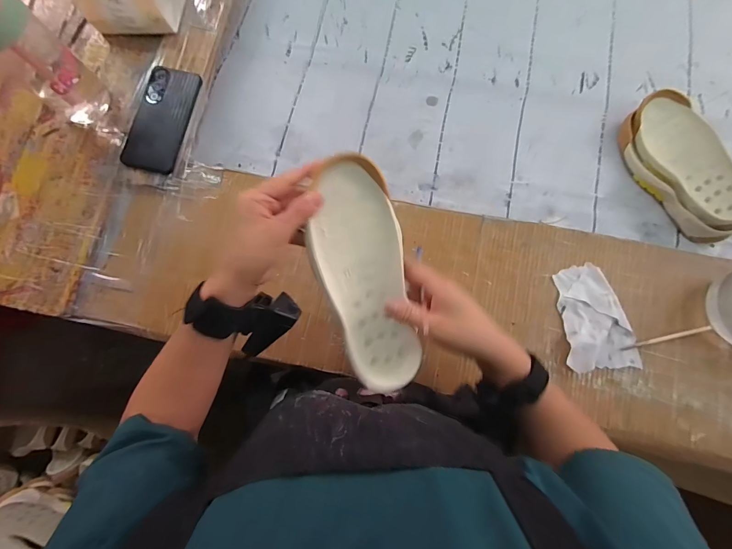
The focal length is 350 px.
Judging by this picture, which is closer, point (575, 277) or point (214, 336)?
point (214, 336)

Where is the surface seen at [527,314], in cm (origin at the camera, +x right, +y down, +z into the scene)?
(22.0, 5.4, 47.2)

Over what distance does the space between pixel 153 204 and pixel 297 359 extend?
12.58 inches

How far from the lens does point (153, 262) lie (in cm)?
51.7

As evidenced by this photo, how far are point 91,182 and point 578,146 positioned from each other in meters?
0.759

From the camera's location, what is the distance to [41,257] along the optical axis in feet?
1.682

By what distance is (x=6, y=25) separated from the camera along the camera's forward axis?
0.402 m

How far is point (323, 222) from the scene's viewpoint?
1.052 ft

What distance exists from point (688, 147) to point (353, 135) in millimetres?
496

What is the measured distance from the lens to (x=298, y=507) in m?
0.203

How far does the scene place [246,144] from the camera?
0.581 metres

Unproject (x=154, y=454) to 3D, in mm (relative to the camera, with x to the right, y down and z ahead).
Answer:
(-171, 146, 280)

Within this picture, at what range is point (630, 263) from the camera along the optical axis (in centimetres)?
47.4

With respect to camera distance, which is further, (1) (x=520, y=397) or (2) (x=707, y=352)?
(2) (x=707, y=352)

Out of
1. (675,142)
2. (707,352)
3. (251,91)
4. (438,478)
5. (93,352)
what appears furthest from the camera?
(93,352)

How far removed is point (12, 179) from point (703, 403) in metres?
1.034

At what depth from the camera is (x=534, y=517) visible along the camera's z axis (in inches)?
7.96

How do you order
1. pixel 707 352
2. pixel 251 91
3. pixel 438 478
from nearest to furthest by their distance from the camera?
pixel 438 478 < pixel 707 352 < pixel 251 91

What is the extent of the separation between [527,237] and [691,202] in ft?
0.775

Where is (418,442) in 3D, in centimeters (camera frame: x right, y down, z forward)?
(3.6, 11.5, 23.7)

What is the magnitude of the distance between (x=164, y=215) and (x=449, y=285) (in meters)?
0.445

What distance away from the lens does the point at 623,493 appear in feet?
0.919
